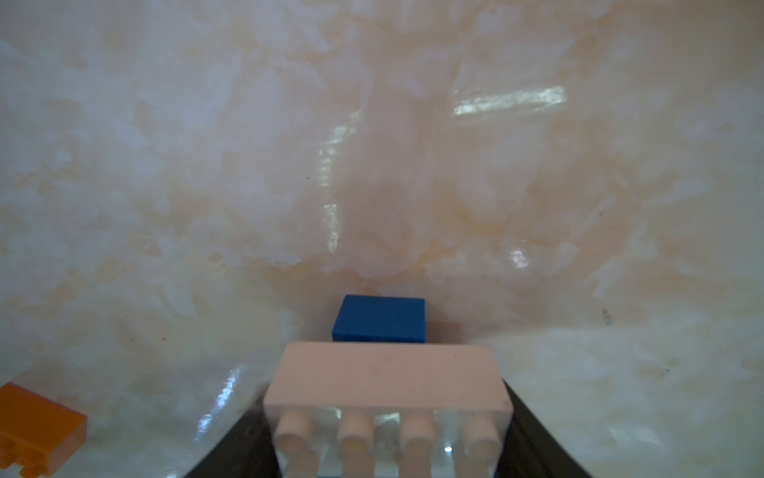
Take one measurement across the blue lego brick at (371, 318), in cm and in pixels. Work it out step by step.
Actual span ~ 3.1 cm
Opposite edges: (337, 318), (424, 319)
Span in the image = sqrt((424 - 337)**2 + (319 - 318)**2) = 87 px
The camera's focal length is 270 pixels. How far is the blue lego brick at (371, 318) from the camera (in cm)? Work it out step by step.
Depth = focal length * actual span / span in the image = 270 * 3.1 / 87 = 9.6 cm
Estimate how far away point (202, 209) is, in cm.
10.1
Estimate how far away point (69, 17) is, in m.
0.081
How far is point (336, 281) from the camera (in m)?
0.106
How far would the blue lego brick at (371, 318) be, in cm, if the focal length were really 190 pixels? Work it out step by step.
Depth = focal length * actual span / span in the image = 190 * 3.1 / 87 = 6.8 cm
